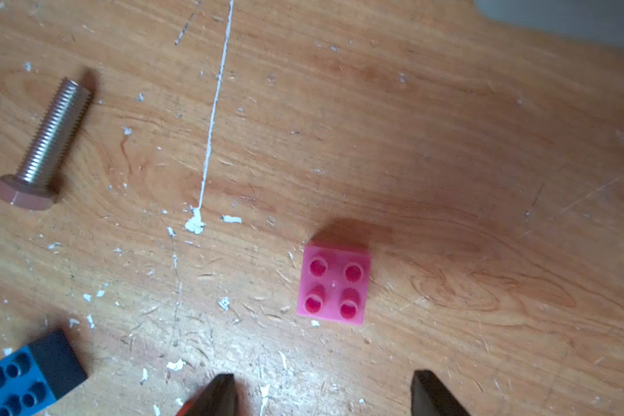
Seen from the wrist camera, the pink brick located at x=337, y=269 is offset from the fingertips by 0.5 cm to the right.
For alignment with the bolt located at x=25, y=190, the direction of travel is left.
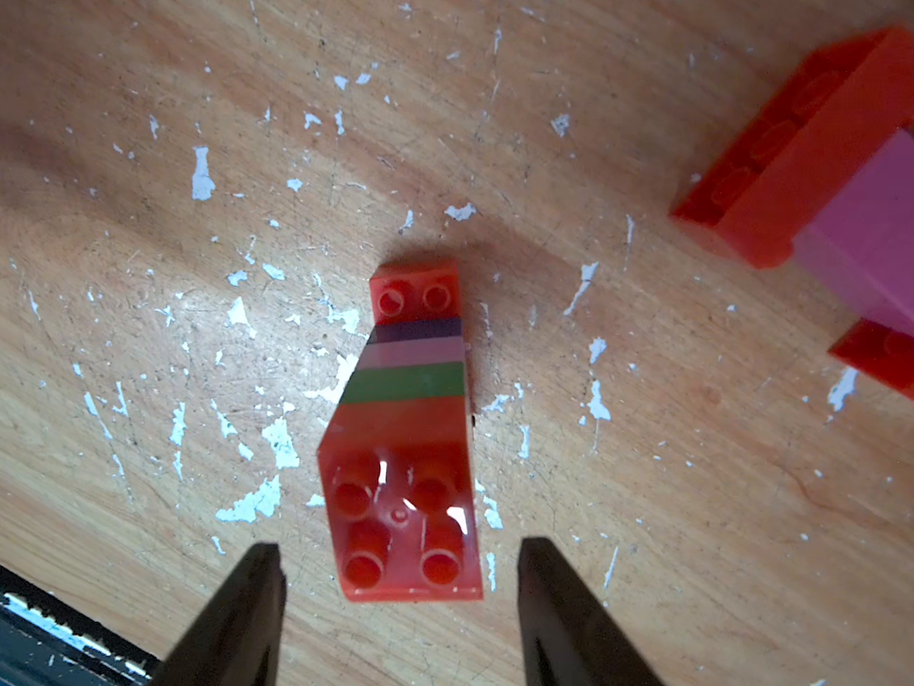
Seen from the wrist camera, the green brick is offset from the fingertips by 0.2 cm to the right.
